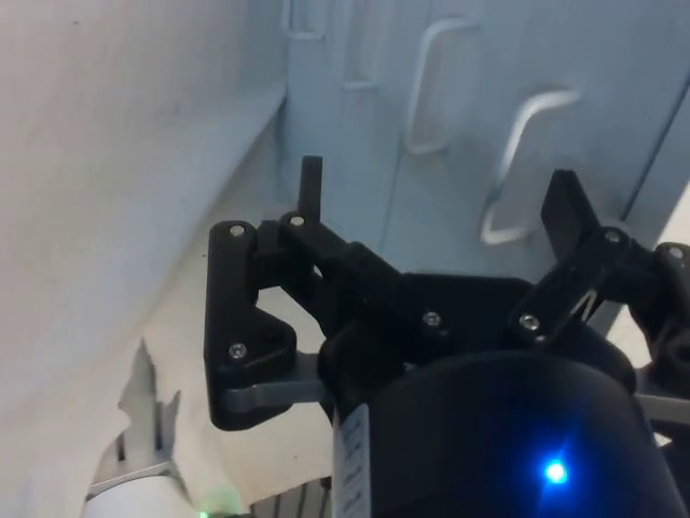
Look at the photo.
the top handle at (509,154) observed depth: 0.246 m.
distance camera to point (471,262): 0.336 m.
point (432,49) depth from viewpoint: 0.303 m.
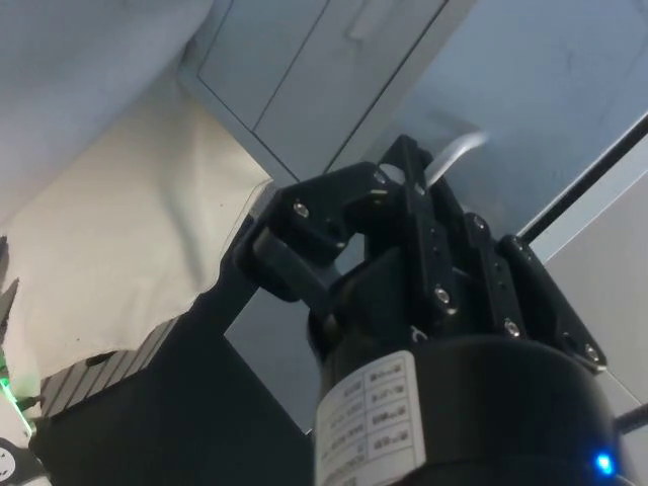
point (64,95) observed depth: 0.475 m.
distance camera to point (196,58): 0.548 m.
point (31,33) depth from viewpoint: 0.421 m.
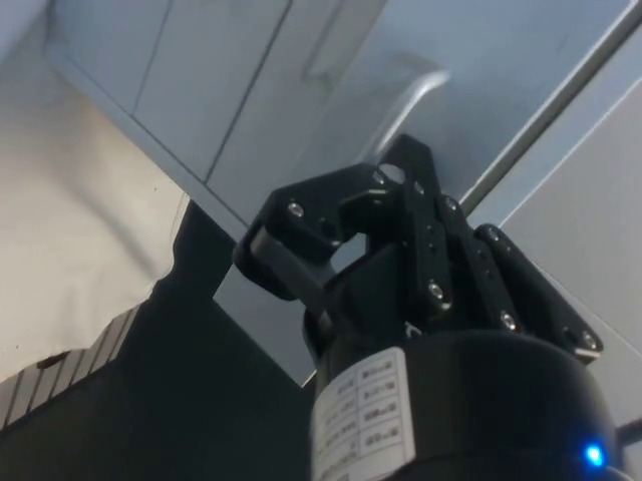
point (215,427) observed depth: 1.106 m.
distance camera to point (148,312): 1.085 m.
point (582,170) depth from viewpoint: 1.137 m.
